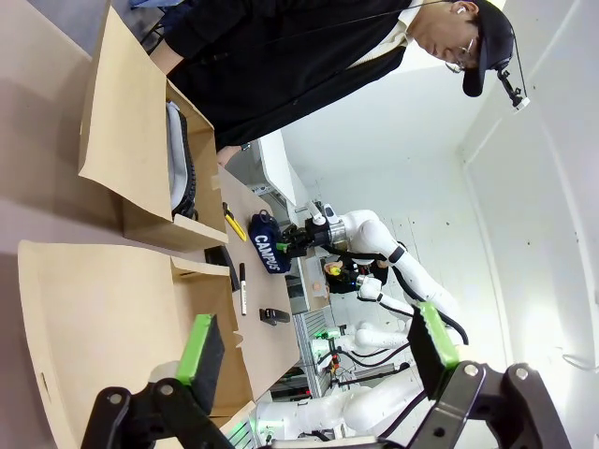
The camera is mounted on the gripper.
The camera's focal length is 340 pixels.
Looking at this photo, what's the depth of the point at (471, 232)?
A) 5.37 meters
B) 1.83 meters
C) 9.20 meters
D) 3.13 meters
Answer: D
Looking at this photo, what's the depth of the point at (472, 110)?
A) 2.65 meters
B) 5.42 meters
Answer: A
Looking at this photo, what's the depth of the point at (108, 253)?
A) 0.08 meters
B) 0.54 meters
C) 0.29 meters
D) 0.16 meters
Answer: C
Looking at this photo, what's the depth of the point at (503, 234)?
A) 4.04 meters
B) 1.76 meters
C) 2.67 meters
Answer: C
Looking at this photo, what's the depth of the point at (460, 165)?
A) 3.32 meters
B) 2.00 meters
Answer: A
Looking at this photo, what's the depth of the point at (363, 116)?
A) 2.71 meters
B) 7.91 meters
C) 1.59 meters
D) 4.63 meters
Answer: A
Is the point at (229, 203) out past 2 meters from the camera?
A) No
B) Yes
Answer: A
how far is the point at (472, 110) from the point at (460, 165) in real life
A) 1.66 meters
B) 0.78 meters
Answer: B
